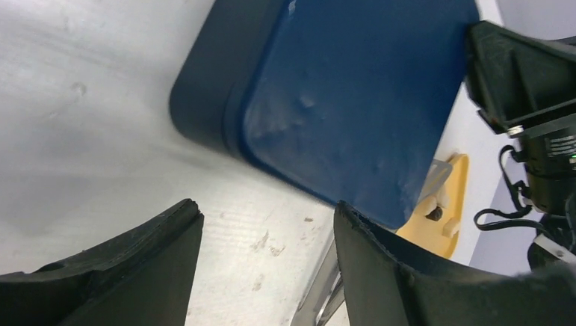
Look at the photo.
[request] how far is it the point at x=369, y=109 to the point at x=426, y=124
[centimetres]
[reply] 7.3 cm.
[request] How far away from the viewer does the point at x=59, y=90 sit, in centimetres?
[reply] 13.5 cm.
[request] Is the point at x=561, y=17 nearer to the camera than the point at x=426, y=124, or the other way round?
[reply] The point at x=426, y=124.
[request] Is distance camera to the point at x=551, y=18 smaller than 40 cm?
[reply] No.
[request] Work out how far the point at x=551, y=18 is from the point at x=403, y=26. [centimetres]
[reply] 51.5 cm.
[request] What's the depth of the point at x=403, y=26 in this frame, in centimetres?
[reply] 19.2 cm.
